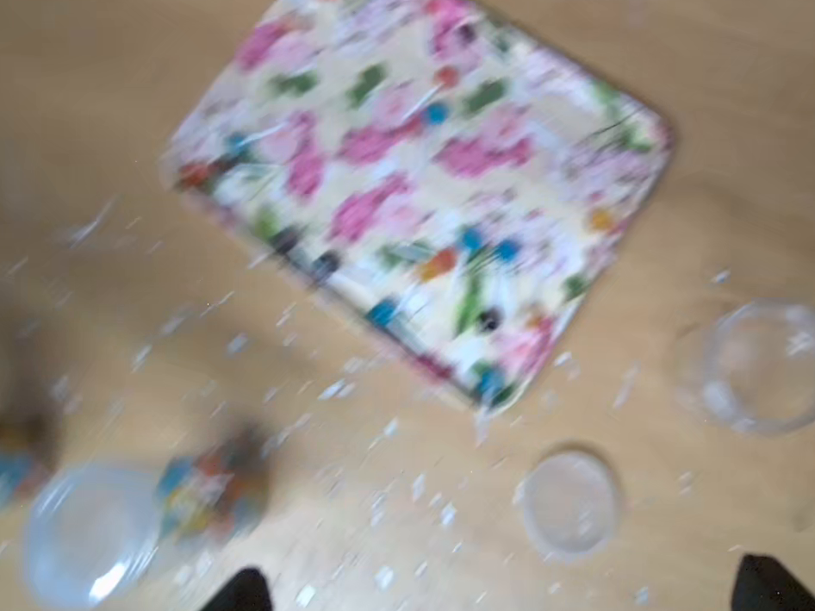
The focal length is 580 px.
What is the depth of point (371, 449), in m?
0.364
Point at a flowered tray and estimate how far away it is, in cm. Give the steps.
Pixel: (399, 146)
Endpoints: (248, 37), (595, 280)
Span in pixels = √((595 - 248)² + (280 - 37)²) = 424 px
Real span ≈ 30.2 cm
Depth = focal length × real span / span in pixels = 580 × 30.2 / 424 = 41.3 cm
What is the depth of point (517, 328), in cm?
36.9
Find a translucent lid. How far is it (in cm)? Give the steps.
Pixel: (95, 519)
Endpoints: (26, 534), (157, 543)
Span in pixels = √((157 - 26)² + (543 - 534)²) = 131 px
Real span ≈ 5.4 cm
Depth = focal length × real span / span in pixels = 580 × 5.4 / 131 = 23.9 cm
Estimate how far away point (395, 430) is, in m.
0.366
